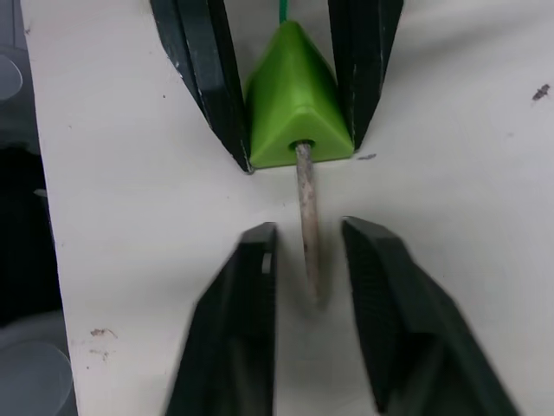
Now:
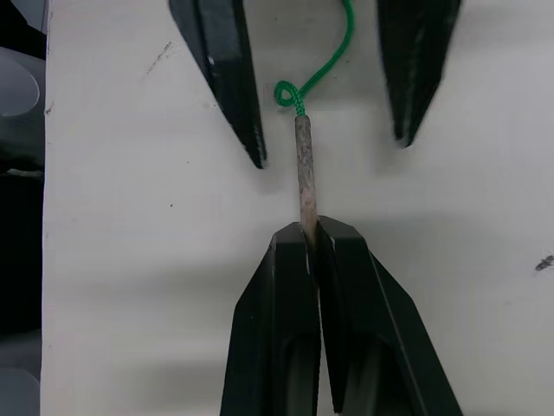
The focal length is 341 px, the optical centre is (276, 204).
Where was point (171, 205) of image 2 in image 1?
[171, 99]
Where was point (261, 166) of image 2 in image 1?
on the gripper
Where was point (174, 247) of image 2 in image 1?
[179, 136]
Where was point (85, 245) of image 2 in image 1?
[91, 150]
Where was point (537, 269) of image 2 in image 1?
[534, 99]
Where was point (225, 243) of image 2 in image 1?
hidden
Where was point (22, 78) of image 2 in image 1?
[2, 64]
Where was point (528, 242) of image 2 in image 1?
[522, 77]
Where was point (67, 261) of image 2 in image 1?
[76, 168]
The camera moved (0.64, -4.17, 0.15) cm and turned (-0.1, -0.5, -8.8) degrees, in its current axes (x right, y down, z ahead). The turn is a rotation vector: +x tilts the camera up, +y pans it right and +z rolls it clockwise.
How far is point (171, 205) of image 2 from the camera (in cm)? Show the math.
Same point in image 1: (171, 99)
Lens distortion: small
Without the rotation = (171, 99) rotated by (0.1, 0.5, 8.8) degrees = (191, 84)
Parallax in y = 84 - 205 = -121 px
Pixels from centre = 84 - 204 = -120 px
Depth = (focal length * move down - pixels from centre * move ahead) / parallax = (341 * (-4.17) - (-120) * 0.15) / (-121) = (-1421.97 - (-18)) / (-121) = -1403.97 / (-121) = 11.6 cm
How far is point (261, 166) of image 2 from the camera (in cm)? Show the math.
Same point in image 1: it moves with the camera, so can't triangulate
Depth by eye ~ 9.5 cm
